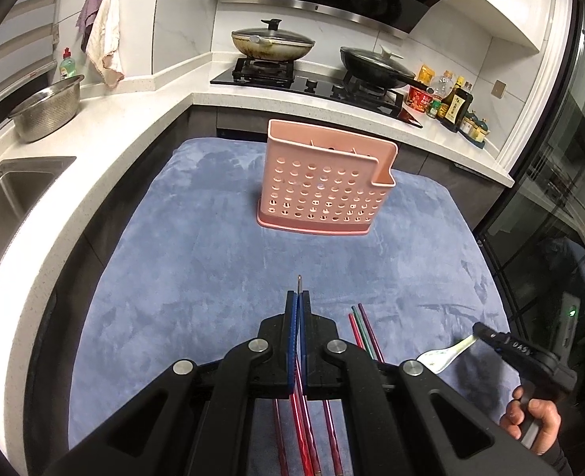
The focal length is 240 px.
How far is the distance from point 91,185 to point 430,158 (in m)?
0.936

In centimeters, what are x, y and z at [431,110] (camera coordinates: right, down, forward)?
(67.7, -62.2, 93.6)

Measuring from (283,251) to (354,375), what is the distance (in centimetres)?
28.1

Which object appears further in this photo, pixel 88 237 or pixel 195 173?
pixel 195 173

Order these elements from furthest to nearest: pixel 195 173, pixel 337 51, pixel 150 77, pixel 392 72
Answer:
pixel 337 51 → pixel 392 72 → pixel 150 77 → pixel 195 173

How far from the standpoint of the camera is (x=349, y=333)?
280 mm

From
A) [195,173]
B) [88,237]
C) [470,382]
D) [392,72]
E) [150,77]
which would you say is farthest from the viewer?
[392,72]

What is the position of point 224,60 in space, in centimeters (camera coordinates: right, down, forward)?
(-34.1, -86.7, 93.2)

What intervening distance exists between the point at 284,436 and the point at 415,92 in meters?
1.283

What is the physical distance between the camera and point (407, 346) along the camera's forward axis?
0.909 feet

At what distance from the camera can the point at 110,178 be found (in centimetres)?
31.6

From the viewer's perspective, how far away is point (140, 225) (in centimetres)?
32.2

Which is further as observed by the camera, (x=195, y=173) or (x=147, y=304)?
(x=195, y=173)

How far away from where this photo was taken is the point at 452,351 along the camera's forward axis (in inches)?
9.99

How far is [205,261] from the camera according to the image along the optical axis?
0.310 metres

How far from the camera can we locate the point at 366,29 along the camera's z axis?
2.643 ft

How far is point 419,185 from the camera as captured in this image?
54.4 cm

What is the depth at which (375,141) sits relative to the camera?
319 millimetres

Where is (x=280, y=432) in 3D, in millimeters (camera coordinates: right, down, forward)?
(-13, 200, 192)

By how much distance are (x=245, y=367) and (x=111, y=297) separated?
0.282 metres

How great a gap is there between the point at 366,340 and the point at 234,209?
27.2 centimetres

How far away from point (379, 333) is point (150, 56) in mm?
858

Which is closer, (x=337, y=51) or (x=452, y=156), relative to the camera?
(x=452, y=156)
